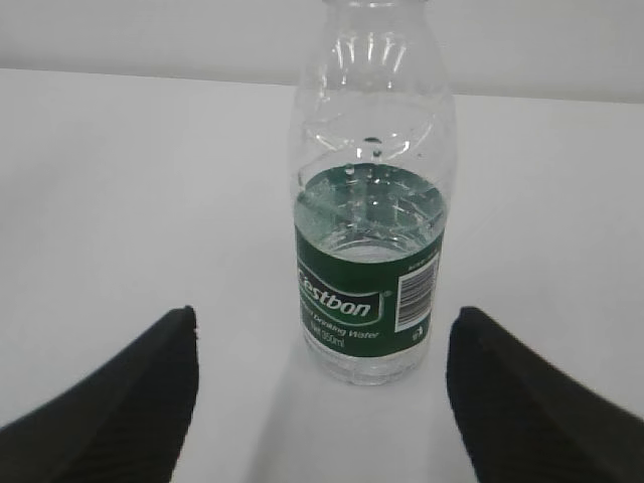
the bottle side relative to gripper (left/right):
right
forward gripper travel left to the bottle (inches):
15.3
